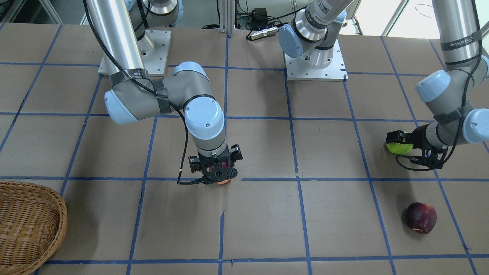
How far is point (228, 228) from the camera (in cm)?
77.5
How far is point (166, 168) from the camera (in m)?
0.864
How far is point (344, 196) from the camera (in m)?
0.842
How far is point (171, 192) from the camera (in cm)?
82.6
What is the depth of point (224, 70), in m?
1.084
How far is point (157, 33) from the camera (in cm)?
115.2
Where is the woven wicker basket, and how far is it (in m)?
(33, 218), 0.747 m
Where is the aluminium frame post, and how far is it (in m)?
(227, 7), 1.090 m
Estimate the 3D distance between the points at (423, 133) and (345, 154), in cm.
24.3
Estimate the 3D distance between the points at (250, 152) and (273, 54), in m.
0.487
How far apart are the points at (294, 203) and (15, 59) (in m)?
1.210
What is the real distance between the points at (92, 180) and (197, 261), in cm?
41.6
